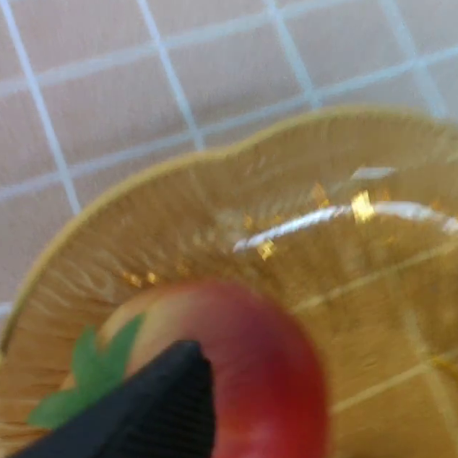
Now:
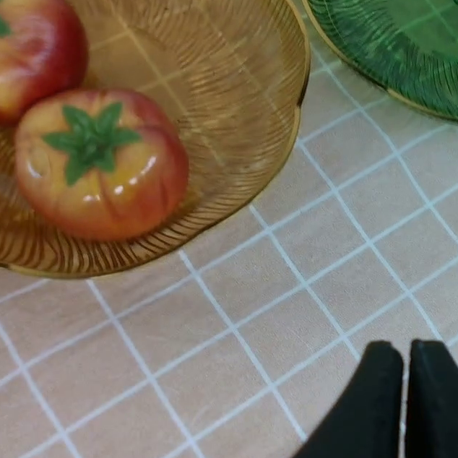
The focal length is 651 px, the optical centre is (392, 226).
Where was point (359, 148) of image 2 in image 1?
out of view
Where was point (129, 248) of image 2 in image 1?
out of view
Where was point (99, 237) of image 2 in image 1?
out of view
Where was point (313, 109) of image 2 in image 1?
out of view
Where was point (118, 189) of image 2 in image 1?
out of view
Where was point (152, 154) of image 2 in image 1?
out of view
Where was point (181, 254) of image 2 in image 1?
out of view
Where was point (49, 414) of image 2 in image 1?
out of view
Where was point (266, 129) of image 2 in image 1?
out of view
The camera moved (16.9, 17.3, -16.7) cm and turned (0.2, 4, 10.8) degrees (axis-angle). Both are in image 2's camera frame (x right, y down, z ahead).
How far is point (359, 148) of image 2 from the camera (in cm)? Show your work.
Match in image 1: out of view, so can't triangulate
Depth ≈ 41.5 cm
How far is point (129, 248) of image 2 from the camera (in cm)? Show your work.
Match in image 1: out of view, so can't triangulate
Depth ≈ 35.3 cm
